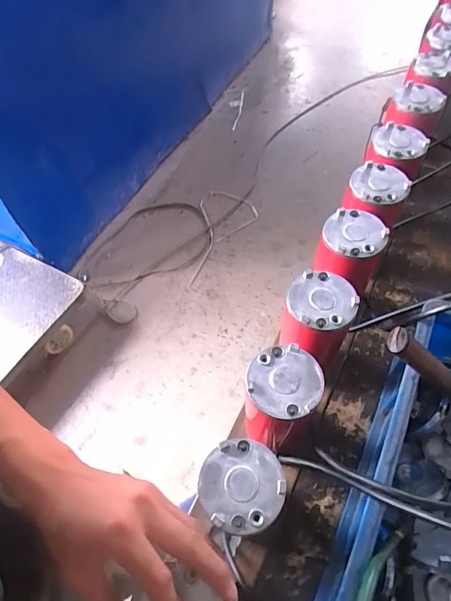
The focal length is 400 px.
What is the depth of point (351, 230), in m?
0.480
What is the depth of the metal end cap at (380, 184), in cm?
53.4
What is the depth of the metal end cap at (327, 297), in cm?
44.2
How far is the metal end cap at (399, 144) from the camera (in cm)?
57.6
